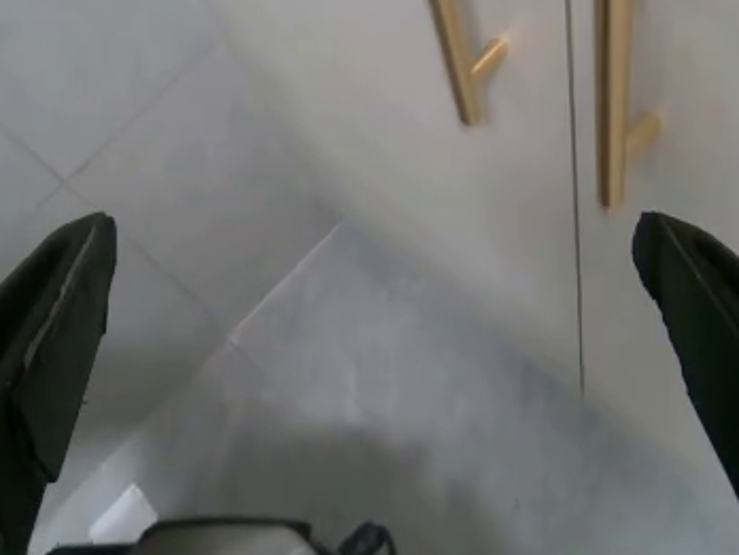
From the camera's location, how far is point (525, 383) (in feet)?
2.813

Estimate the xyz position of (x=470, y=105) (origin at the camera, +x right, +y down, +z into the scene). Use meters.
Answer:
(0.051, -0.088, 0.352)

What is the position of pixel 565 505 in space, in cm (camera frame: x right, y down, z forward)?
(21.6, 25.1, 79.2)

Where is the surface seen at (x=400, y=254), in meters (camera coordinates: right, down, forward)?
(0.038, -0.031, 0.913)

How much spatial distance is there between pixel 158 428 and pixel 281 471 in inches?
8.10

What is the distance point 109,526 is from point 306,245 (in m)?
0.470

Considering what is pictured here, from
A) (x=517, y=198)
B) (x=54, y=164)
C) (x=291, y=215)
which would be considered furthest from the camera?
(x=291, y=215)

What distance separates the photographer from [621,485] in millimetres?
786

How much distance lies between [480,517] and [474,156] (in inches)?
19.73

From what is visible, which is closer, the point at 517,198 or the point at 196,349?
the point at 517,198

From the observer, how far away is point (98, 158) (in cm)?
68.3

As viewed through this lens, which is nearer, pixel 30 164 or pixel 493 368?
pixel 30 164

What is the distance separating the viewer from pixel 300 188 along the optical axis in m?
0.915

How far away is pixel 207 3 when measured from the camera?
2.114 feet

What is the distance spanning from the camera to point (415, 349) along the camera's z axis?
2.994ft

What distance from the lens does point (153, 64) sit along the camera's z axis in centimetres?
66.6

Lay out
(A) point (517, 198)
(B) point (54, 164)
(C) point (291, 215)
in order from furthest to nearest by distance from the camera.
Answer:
(C) point (291, 215)
(B) point (54, 164)
(A) point (517, 198)

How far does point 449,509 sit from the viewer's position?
82.2cm

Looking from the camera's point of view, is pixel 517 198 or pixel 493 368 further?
pixel 493 368

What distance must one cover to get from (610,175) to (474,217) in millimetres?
250

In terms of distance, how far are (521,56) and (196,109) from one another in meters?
0.482

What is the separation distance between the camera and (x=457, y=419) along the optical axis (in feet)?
2.826

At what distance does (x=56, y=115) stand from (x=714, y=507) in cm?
77.6
